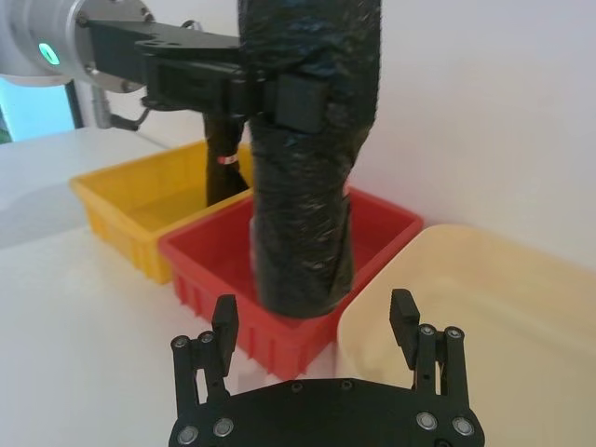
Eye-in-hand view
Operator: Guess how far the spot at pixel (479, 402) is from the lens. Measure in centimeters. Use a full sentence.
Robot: The spot at pixel (479, 402) is at a depth of 31.1 cm.
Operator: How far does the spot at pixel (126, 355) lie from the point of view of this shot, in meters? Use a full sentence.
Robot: The camera sees the spot at pixel (126, 355) at a depth of 0.328 m.
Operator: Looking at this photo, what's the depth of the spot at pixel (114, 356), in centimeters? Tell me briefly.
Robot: The depth of the spot at pixel (114, 356) is 32.7 cm.
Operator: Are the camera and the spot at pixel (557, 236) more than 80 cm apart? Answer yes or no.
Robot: No.
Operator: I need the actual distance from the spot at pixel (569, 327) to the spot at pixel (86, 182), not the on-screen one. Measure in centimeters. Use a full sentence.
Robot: The segment joining the spot at pixel (569, 327) and the spot at pixel (86, 182) has a length of 56.6 cm.
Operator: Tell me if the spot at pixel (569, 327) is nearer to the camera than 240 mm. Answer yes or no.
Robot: No.
